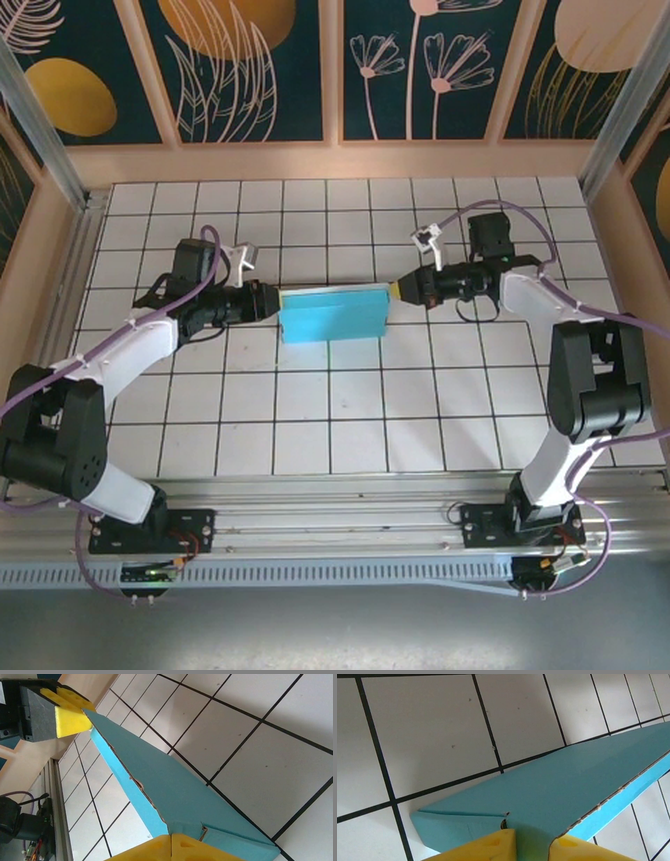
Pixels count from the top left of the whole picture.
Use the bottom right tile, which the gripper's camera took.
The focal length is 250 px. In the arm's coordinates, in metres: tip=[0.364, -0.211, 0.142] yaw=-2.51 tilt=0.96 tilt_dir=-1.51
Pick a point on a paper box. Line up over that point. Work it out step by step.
Paper box: pixel (576, 780)
Going straight down, the gripper lands at: (528, 842)
Offset right in the picture ≈ 0.042 m
Offset up in the picture ≈ 0.029 m
Picture right, in the arm's axes = (cos(yaw), sin(yaw)) = (cos(-2.51), sin(-2.51)) = (-0.807, -0.590)
Picture up, in the arm's axes = (-sin(yaw), cos(yaw)) = (0.590, -0.807)
Move = offset right × picture right + offset up × picture up = 0.042 × (-0.807, -0.590) + 0.029 × (0.590, -0.807) = (-0.017, -0.048) m
Target = tip + move = (0.364, -0.211) + (-0.017, -0.048) = (0.347, -0.259) m
Distance to move = √((-0.017)² + (-0.048)²) = 0.051 m
Lined up before the move (within 0.02 m)? 0.051 ≥ 0.02, so no
